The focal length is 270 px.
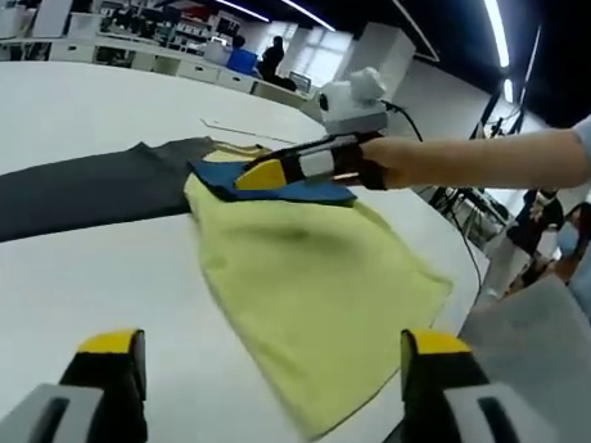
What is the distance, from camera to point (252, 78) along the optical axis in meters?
2.42

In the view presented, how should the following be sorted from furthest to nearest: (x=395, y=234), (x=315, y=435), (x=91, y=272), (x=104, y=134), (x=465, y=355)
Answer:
1. (x=395, y=234)
2. (x=104, y=134)
3. (x=91, y=272)
4. (x=315, y=435)
5. (x=465, y=355)

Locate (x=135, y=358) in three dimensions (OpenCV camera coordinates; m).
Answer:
(-0.057, 0.051, 0.076)

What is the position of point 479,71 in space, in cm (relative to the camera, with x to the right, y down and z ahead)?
(328.3, -255.8, 334.6)

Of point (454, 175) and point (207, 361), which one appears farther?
point (454, 175)

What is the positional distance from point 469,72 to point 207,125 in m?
5.25

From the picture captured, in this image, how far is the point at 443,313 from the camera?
1.071 feet

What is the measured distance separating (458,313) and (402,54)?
485.7cm

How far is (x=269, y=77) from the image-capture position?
273.6cm

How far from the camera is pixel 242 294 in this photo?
0.685ft

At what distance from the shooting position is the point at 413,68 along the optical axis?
447.8 cm

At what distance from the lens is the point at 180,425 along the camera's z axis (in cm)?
10.8

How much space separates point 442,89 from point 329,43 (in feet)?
8.31

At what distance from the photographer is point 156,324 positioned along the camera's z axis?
0.509ft

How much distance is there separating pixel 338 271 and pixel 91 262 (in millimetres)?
245

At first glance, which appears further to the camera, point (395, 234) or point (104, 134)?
point (395, 234)

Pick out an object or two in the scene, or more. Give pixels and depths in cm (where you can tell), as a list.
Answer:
- yellow T-shirt (323, 276): 27.8 cm
- white table (1, 303)

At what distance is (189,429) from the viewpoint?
0.358 feet
